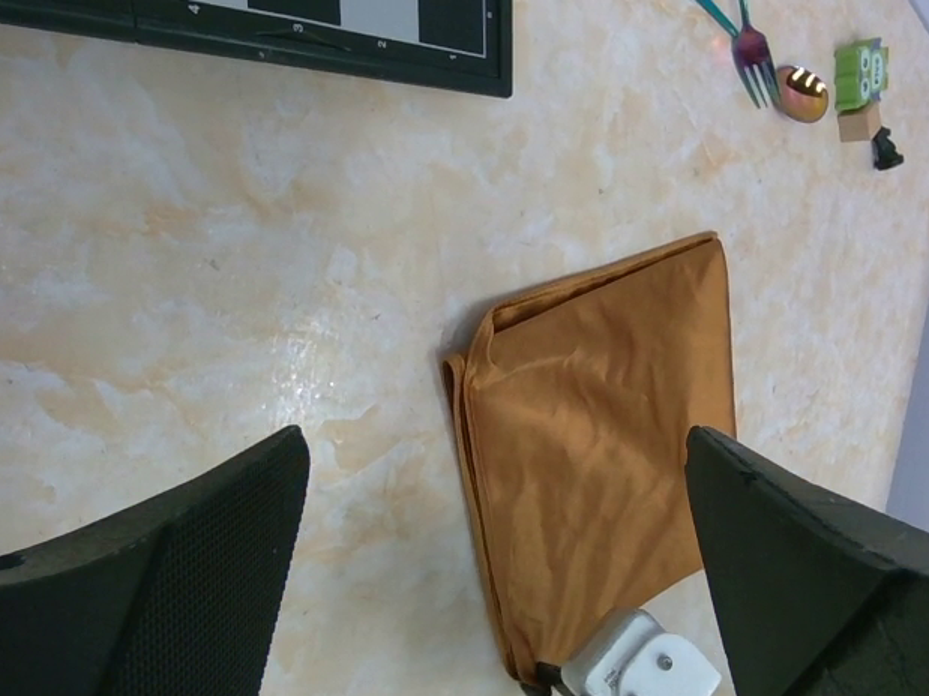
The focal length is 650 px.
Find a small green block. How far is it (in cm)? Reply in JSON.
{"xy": [863, 68], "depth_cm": 54.3}
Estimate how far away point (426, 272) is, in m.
0.31
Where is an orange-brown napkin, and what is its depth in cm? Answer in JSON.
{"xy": [601, 435], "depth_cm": 41.1}
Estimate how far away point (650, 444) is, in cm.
44.8
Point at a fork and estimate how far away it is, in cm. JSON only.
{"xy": [751, 53], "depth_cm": 45.3}
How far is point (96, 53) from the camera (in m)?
0.21
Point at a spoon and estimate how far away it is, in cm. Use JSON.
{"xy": [802, 93], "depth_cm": 48.4}
